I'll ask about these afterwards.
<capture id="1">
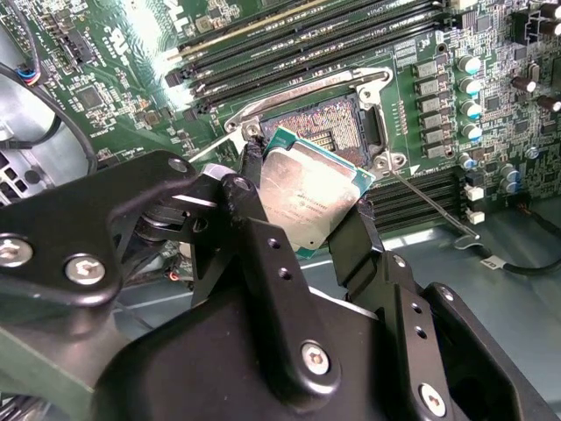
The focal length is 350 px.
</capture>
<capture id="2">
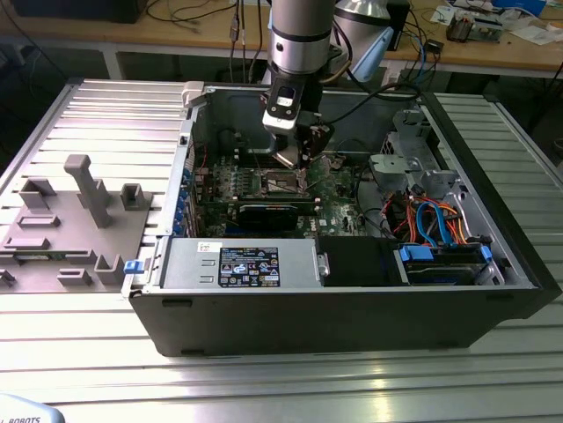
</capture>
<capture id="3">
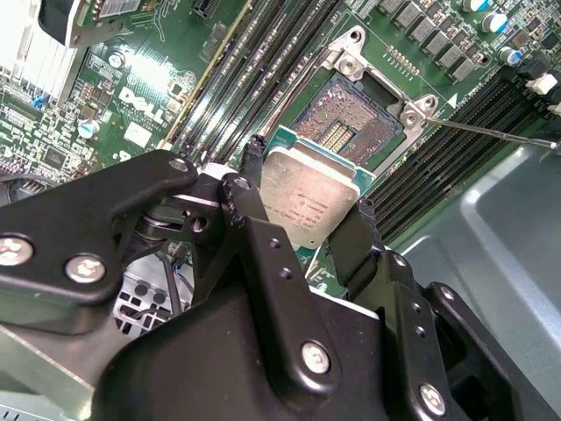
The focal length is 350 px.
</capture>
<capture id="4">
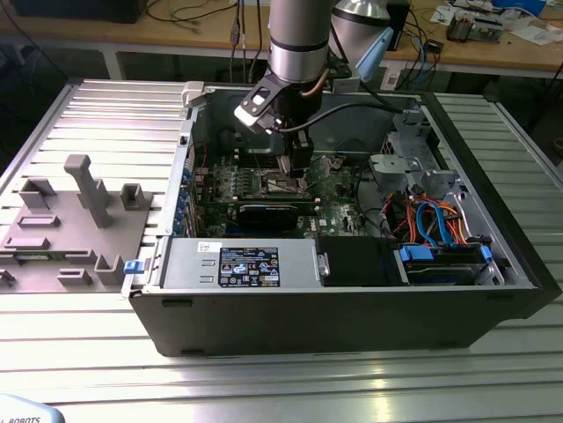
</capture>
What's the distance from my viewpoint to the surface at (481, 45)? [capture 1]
18.6 cm
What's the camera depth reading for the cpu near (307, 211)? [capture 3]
14.9 cm
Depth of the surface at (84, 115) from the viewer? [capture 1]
21.2 cm
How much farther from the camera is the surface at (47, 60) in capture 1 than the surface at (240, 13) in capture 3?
2.7 cm
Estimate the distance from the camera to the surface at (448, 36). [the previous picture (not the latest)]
17.2 cm
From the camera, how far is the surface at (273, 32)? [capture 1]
18.2 cm
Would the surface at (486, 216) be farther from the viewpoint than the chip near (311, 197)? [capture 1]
Yes
